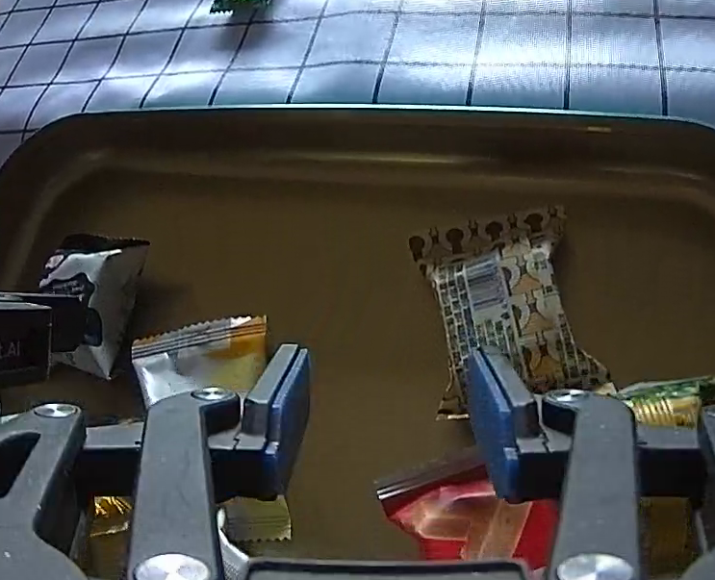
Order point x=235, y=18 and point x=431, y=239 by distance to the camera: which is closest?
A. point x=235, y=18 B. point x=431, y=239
B.
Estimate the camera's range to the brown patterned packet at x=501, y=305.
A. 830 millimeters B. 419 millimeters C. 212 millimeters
C.
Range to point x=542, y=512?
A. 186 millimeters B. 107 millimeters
A.
